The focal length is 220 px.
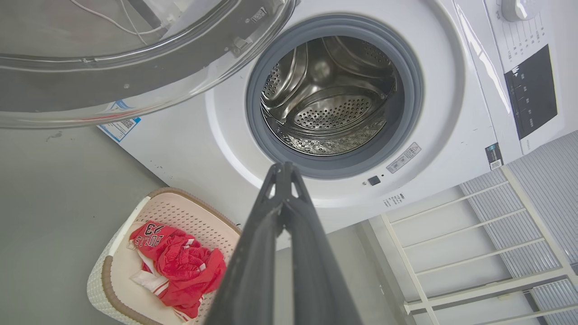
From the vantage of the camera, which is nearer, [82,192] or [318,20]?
[318,20]

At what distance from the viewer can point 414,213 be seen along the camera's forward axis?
5.833ft

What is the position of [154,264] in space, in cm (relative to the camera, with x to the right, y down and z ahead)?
(-27.3, 22.1, 45.0)

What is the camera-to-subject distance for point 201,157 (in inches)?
20.53

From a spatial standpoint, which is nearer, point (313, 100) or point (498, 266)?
point (313, 100)

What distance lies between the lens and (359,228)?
5.865 feet

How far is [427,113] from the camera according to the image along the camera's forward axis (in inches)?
16.66

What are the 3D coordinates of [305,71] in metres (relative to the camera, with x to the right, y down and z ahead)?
(0.063, -0.298, 0.767)

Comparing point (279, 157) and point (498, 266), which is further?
point (498, 266)

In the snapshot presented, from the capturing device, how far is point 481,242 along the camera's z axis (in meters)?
1.47

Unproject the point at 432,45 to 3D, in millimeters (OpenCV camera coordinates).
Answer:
(239, -185, 356)

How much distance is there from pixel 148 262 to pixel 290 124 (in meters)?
0.63

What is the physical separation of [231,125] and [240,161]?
9.4 centimetres

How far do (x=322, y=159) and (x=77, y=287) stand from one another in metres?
0.55

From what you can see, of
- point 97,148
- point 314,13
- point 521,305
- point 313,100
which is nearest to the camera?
point 314,13

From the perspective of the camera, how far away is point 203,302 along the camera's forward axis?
1.673 ft

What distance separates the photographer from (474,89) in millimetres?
374

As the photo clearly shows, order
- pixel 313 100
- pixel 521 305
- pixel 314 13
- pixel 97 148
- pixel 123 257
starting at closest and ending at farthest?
pixel 314 13
pixel 123 257
pixel 97 148
pixel 313 100
pixel 521 305

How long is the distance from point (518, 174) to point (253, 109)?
2096mm

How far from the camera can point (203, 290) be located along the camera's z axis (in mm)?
490

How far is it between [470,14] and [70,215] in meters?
0.79

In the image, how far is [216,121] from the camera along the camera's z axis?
0.48m

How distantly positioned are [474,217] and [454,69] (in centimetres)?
166.0
